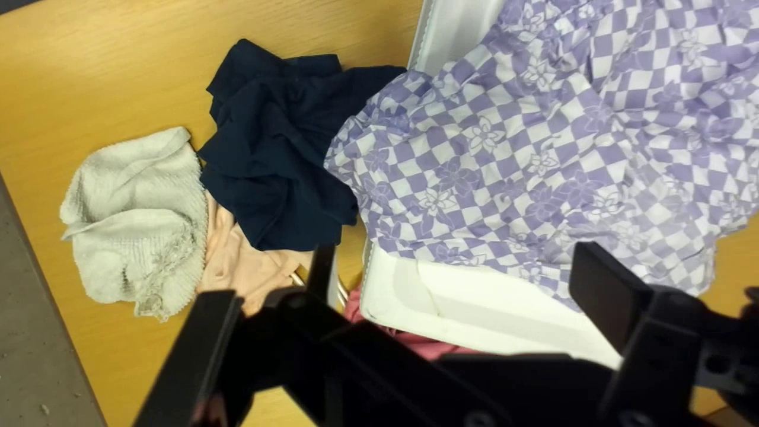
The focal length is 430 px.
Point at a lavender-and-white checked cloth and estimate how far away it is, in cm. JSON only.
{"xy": [573, 138], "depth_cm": 31.7}
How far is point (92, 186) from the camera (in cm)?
51.7
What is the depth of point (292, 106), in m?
0.48
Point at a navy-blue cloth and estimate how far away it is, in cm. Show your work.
Position in the image: (286, 99)
Edges: (274, 248), (310, 56)
Span in the image = √((310 − 274)² + (248 − 56)²) = 195 px
Actual span ≈ 22.6 cm
Distance = focal length × actual span ÷ span in the image = 430 × 22.6 ÷ 195 = 49.8 cm
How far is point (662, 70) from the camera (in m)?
0.34
